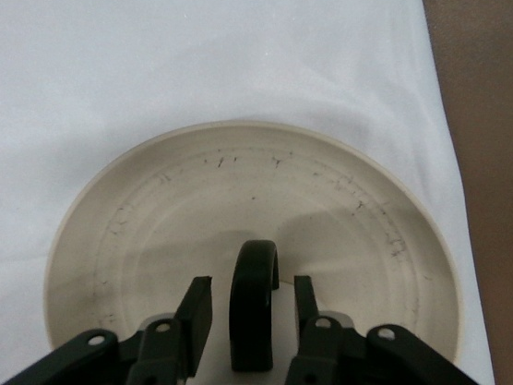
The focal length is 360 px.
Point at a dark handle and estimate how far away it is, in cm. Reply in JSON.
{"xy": [253, 297], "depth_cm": 13.9}
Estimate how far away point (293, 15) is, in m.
0.185
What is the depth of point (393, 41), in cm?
18.5
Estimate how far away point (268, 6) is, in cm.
18.5
